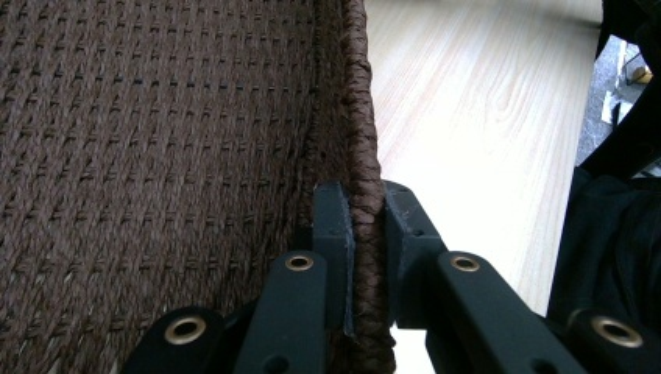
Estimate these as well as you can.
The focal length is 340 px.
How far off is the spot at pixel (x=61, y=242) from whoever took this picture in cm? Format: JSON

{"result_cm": 18.0}

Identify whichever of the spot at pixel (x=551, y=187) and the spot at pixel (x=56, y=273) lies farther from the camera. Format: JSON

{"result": "spot at pixel (x=551, y=187)"}

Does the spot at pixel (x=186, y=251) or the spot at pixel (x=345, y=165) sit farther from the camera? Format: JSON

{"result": "spot at pixel (x=186, y=251)"}

